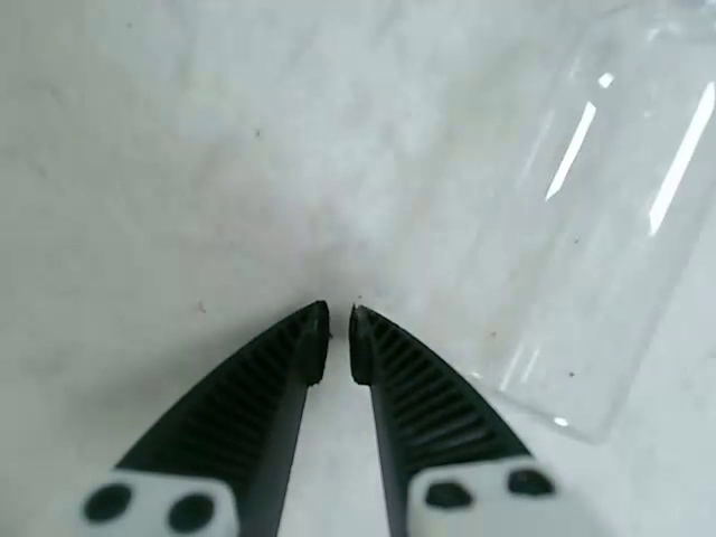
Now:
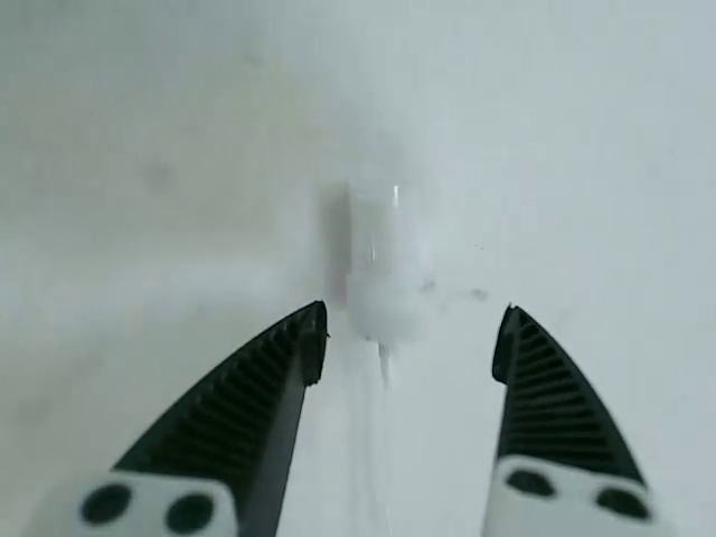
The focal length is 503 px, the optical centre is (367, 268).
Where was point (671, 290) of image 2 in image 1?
out of view
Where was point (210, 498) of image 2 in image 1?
on the gripper
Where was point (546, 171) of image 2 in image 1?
out of view
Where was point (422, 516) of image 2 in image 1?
out of view
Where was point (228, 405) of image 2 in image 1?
on the gripper
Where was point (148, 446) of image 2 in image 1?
on the gripper
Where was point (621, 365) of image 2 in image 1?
out of view
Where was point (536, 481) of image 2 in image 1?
on the gripper
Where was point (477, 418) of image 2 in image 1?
out of view
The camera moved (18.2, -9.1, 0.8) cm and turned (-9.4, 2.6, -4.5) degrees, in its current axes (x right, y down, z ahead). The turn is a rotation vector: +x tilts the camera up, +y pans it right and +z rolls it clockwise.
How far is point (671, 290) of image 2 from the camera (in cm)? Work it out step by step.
Match in image 1: out of view, so can't triangulate
Depth: about 19.3 cm
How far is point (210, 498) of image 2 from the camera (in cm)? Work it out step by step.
Match in image 1: it moves with the camera, so can't triangulate
Depth: about 7.4 cm
